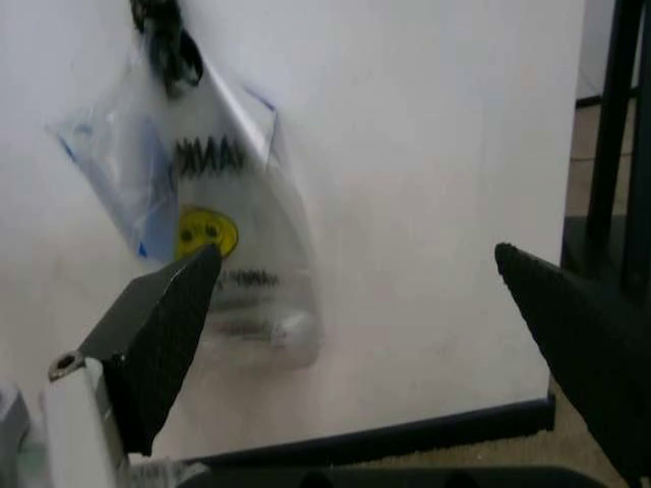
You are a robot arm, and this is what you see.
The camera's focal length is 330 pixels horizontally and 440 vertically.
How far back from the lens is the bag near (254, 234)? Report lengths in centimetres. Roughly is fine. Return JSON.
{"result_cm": 46}
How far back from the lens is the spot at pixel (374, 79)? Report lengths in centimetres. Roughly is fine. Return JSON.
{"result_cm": 42}
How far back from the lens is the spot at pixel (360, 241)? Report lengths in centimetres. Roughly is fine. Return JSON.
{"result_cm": 48}
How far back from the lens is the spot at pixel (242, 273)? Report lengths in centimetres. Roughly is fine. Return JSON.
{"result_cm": 48}
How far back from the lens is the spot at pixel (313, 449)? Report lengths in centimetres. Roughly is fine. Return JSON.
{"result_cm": 58}
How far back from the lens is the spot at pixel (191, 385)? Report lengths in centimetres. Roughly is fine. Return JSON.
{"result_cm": 55}
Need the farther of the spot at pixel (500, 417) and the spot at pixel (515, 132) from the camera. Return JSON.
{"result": "spot at pixel (500, 417)"}
